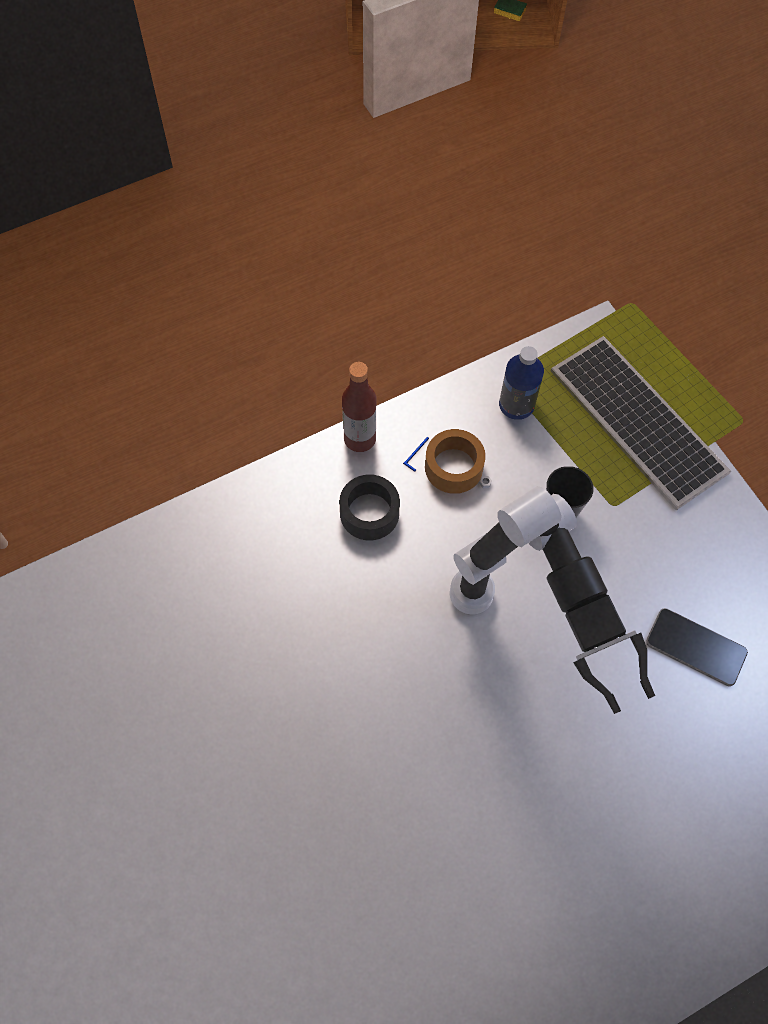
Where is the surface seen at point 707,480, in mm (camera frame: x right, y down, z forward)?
(582, -57, 1911)

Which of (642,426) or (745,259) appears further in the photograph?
(745,259)

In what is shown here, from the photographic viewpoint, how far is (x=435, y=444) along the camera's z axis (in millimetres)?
1903

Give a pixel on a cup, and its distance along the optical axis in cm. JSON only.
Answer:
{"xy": [571, 487], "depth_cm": 186.6}

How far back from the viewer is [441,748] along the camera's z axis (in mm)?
1719

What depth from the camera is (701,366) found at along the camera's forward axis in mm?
3062

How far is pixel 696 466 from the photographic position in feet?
6.31

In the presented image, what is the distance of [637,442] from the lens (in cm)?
194.6

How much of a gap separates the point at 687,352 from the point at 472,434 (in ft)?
4.63

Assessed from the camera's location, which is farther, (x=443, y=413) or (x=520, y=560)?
(x=443, y=413)

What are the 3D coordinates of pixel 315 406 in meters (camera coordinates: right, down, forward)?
(-0.193, -0.297, 2.992)

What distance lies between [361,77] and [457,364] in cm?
116.3

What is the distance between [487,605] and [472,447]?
298 millimetres

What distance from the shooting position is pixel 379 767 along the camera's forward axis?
67.12 inches

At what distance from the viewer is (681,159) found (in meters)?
3.40

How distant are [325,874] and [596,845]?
42.4 cm

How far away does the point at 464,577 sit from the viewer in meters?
1.70

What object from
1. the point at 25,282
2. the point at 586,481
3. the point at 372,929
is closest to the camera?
the point at 372,929
